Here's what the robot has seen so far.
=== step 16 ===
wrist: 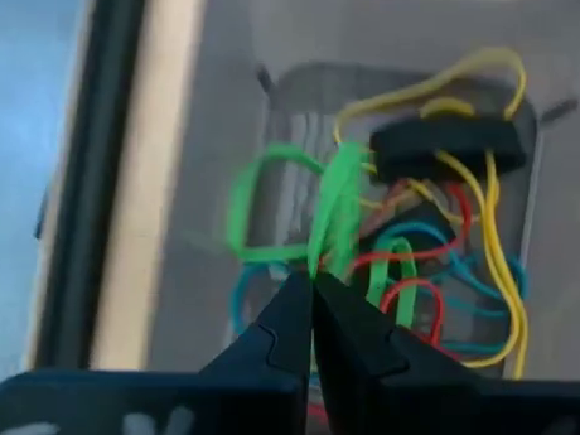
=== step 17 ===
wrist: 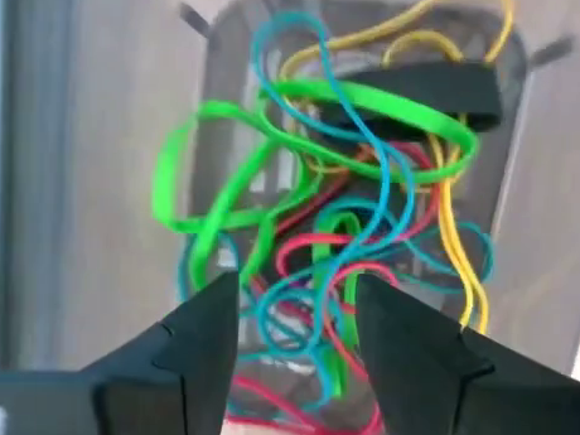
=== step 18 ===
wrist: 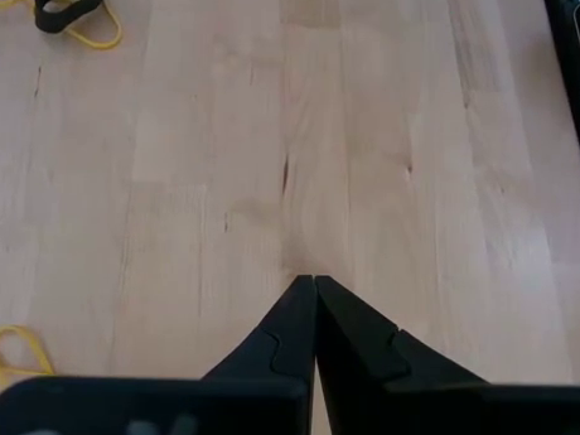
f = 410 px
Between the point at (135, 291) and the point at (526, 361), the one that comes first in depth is the point at (135, 291).
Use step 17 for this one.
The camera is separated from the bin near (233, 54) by 6.5 inches.
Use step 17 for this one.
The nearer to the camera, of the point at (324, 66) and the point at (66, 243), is the point at (324, 66).
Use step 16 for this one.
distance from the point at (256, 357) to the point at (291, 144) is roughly 5.6 inches
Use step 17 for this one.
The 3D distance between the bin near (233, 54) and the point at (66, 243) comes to 4.5 inches.
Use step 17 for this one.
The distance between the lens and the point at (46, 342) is 7.5 inches.
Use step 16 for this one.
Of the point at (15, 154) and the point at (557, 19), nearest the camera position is the point at (557, 19).
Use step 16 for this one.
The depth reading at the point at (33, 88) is 38.2 inches.
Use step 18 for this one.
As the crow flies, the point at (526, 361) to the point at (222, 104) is 10.1 inches.
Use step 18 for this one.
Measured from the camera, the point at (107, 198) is 9.5 inches away.
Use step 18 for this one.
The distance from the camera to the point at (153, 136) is 10.2 inches.
